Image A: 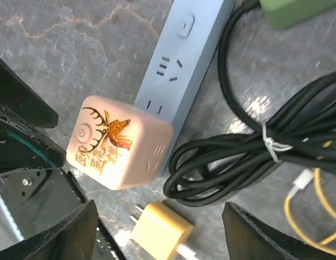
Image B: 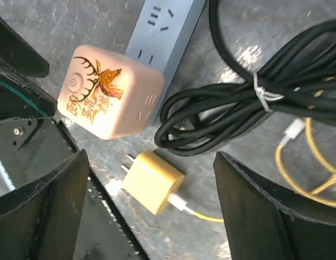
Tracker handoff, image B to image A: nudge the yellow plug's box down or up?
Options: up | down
down
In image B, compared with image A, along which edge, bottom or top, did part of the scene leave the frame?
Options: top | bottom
top
